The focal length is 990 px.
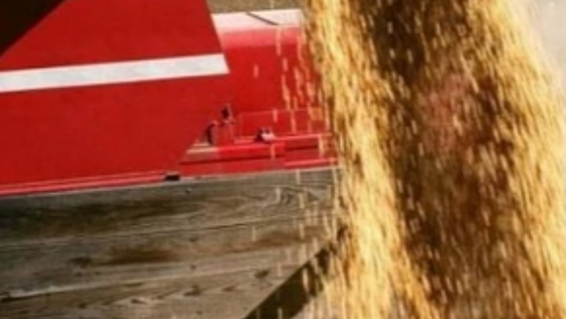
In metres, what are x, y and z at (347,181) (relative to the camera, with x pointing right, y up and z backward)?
(0.17, -0.06, -2.62)

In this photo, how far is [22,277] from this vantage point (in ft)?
10.6

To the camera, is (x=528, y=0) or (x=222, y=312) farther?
(x=222, y=312)

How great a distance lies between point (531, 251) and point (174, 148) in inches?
113

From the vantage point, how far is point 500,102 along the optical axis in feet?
8.62

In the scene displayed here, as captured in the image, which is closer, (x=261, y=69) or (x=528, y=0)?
(x=528, y=0)

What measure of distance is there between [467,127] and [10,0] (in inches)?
117

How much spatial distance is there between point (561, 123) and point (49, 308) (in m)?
1.70

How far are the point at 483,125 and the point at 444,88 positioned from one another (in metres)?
0.15

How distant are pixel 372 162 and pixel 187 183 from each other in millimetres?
876

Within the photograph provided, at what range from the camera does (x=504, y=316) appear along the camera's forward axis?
278 centimetres

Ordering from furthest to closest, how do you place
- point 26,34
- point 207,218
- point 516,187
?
point 26,34 > point 207,218 > point 516,187

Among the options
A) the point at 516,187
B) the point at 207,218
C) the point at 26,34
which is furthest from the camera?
the point at 26,34

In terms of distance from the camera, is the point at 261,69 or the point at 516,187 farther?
the point at 261,69

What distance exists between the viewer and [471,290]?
277 centimetres

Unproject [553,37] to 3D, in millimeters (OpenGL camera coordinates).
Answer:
(1294, 586, -4839)

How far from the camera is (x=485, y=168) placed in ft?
8.78

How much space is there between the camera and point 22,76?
4.99 metres

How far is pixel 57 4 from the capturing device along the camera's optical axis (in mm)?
4945

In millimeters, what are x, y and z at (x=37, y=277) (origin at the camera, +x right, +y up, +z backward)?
(-800, -384, -3228)

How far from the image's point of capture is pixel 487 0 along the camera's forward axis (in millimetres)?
2587

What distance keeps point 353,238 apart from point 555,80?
0.73m

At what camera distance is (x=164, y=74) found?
5139mm
